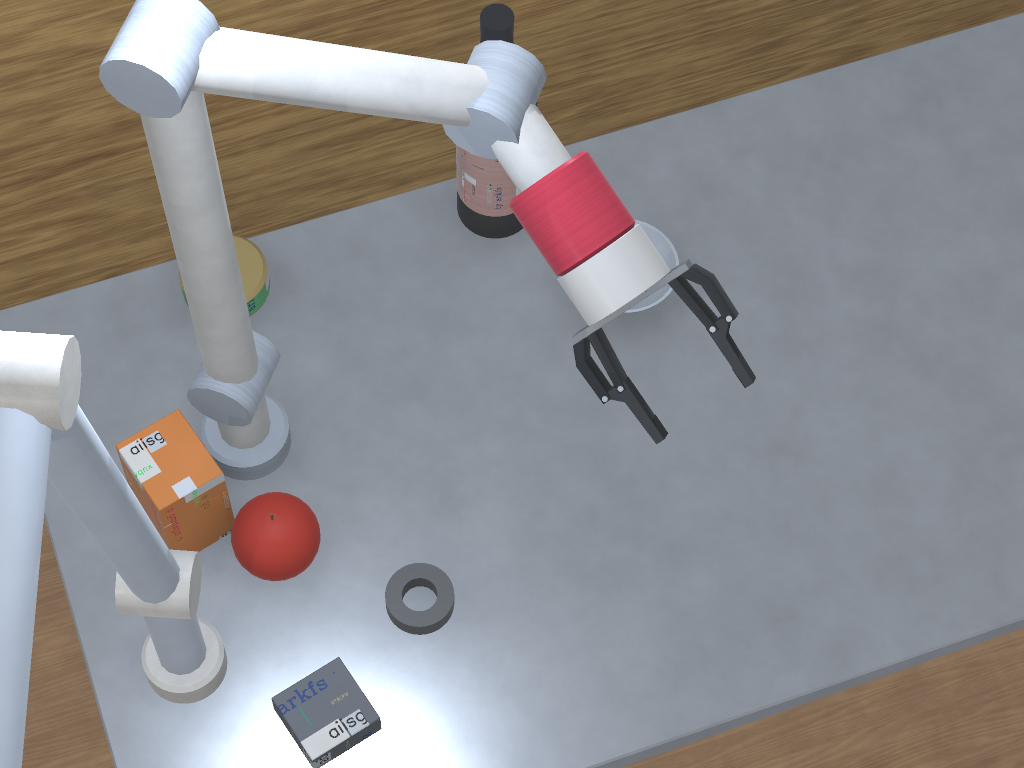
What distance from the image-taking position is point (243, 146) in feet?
7.681

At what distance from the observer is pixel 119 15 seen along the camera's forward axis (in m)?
2.086

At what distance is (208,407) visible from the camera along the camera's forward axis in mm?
1872

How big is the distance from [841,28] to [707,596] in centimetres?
91.1

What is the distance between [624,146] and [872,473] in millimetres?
430

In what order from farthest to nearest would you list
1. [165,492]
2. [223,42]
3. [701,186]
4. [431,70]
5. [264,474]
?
1. [701,186]
2. [264,474]
3. [165,492]
4. [431,70]
5. [223,42]

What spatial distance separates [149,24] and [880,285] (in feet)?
2.936

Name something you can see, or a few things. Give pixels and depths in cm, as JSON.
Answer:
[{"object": "box", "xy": [326, 713], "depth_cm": 183.8}]

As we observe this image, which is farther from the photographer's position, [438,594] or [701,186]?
[701,186]

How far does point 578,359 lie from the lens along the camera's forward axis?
1.646 metres

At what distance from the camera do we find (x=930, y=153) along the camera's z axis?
85.11 inches

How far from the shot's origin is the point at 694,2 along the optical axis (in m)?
2.406

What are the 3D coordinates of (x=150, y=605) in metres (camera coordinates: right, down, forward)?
(-0.289, 0.177, 1.701)

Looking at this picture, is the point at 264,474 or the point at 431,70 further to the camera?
the point at 264,474

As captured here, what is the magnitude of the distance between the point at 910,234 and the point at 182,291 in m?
0.719

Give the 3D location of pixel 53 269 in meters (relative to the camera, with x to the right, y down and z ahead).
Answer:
(-0.520, -0.130, 2.415)

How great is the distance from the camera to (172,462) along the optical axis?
6.078 feet

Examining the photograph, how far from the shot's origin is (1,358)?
3.968 ft
